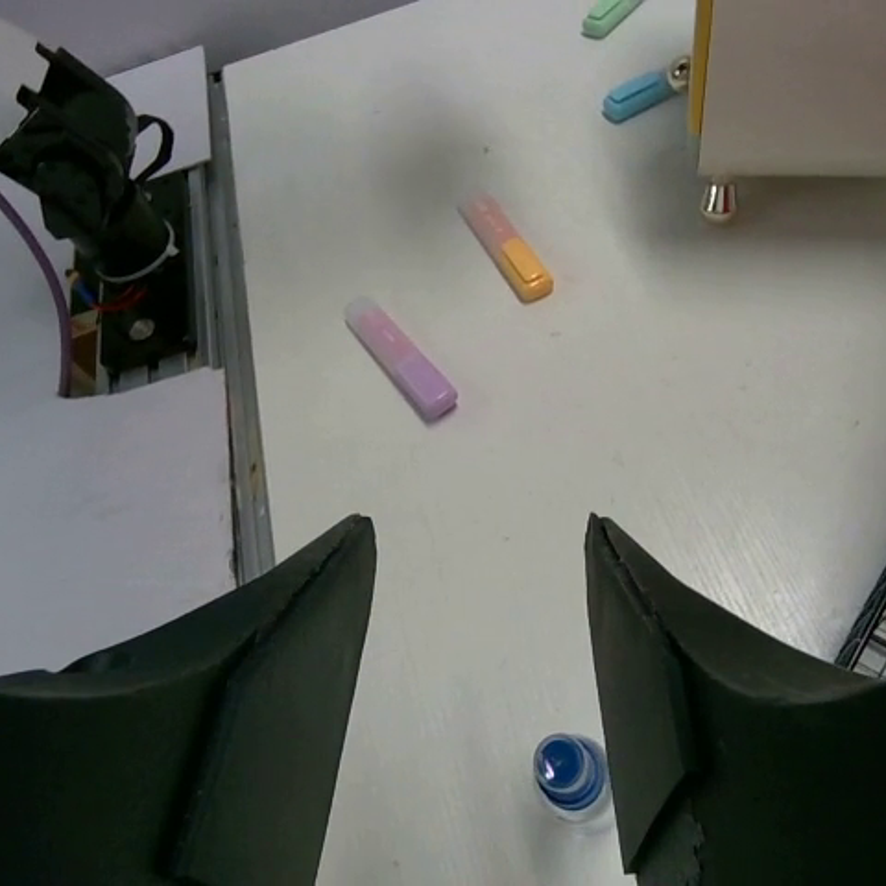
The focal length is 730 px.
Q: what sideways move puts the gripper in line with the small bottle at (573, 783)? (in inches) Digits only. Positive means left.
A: -1.1
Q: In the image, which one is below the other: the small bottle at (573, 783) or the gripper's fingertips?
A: the small bottle at (573, 783)
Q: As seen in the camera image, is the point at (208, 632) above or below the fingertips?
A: below
